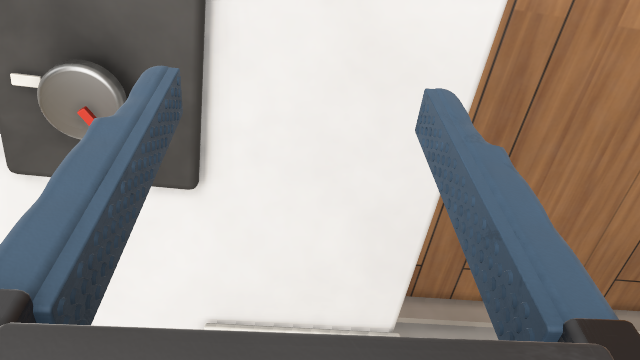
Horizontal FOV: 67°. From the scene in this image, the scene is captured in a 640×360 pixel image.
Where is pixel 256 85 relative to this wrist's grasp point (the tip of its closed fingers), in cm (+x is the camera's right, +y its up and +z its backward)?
(-4.0, 4.2, -18.7)

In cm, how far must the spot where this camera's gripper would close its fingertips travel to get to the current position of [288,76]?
19.2

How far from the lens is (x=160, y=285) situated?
0.448 metres

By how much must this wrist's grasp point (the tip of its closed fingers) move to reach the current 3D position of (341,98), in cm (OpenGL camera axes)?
(2.2, 3.4, -19.7)

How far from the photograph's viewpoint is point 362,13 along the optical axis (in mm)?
331

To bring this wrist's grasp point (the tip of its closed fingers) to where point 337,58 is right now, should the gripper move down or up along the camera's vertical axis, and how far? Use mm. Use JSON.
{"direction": "up", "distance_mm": 60}

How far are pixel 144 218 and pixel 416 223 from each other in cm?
23.5

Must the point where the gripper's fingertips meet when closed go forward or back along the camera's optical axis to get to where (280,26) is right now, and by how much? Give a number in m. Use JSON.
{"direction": "forward", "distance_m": 0.166}

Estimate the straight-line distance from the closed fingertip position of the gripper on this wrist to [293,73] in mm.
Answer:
191

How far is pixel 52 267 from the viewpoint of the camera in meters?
0.083

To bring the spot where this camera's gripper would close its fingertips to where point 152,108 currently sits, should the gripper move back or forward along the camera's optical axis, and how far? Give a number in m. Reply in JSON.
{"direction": "back", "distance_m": 0.033}

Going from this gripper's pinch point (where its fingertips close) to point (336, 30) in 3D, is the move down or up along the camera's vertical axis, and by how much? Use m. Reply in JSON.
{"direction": "up", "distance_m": 0.076}

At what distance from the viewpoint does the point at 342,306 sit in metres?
0.480

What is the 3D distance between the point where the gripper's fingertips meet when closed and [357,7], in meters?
0.189

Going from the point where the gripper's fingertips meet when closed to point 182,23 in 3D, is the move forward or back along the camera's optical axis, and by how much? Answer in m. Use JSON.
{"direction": "forward", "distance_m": 0.146}

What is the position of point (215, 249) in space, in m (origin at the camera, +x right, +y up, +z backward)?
(-0.093, -0.062, -0.430)

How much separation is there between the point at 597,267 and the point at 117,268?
60.12 inches

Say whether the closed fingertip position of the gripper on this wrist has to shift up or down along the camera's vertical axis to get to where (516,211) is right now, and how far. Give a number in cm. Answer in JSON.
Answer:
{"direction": "down", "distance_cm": 3.4}

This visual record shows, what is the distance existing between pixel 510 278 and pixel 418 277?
1445mm

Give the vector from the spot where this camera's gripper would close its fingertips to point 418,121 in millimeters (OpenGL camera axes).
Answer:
(40, -7, -1)
